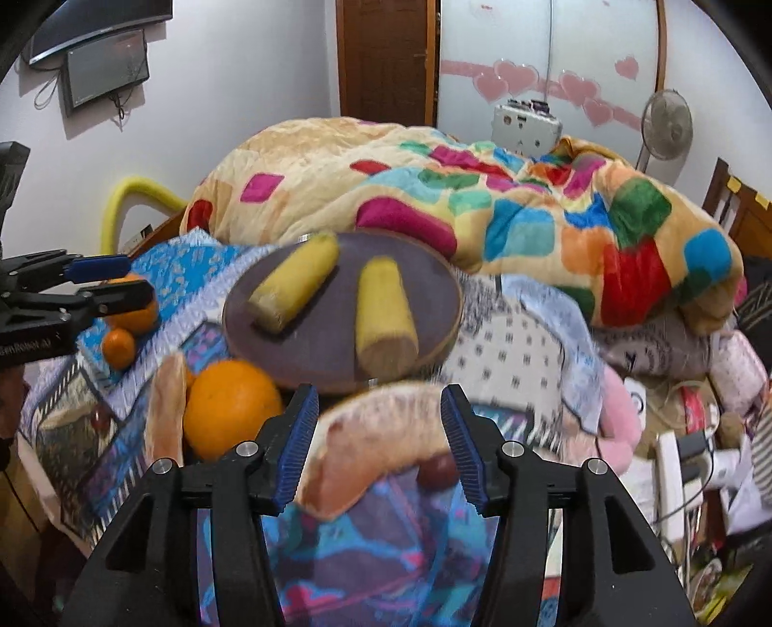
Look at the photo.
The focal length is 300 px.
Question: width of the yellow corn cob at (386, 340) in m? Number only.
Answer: 0.034

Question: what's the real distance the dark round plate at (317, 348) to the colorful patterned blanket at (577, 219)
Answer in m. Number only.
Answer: 0.521

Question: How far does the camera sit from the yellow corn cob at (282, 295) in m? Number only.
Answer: 0.214

